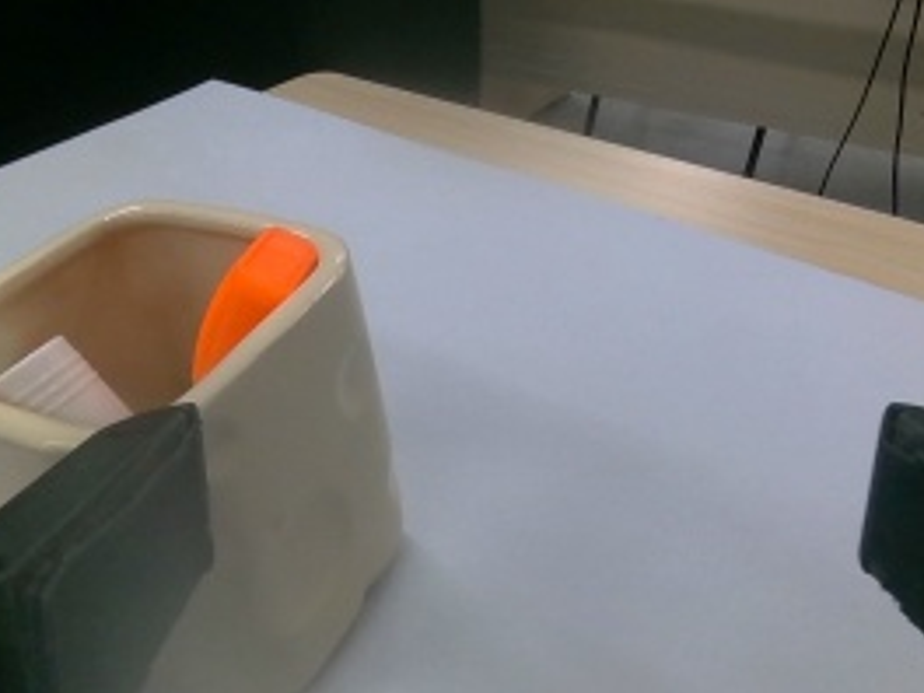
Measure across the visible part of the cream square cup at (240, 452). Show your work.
Actual span ≈ 12.0 cm
Edges: (38, 253), (373, 582)
Apparent span = √((373 − 38)² + (582 − 253)²) = 470 px
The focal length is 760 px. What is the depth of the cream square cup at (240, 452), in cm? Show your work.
Distance from the camera = focal length × actual span / apparent span = 760 × 12.0 / 470 = 19.4 cm
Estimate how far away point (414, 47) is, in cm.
127.2
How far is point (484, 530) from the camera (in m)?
0.245
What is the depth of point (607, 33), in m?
1.506
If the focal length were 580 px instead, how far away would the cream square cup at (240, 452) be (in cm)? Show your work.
Distance from the camera = focal length × actual span / apparent span = 580 × 12.0 / 470 = 14.8 cm
